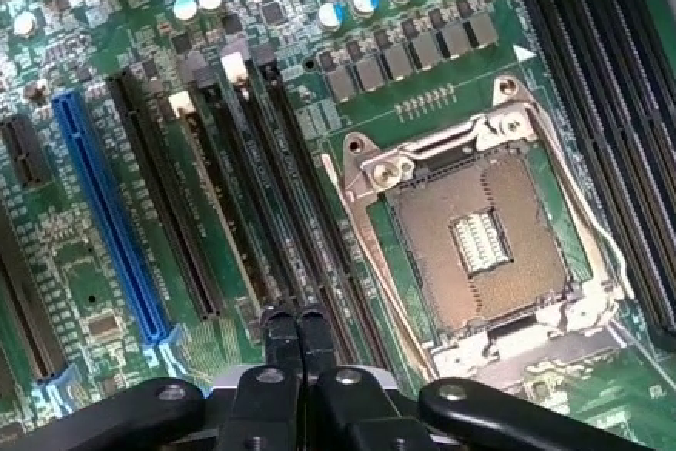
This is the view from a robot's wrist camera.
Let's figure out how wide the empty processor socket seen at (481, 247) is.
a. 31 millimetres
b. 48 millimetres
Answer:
b
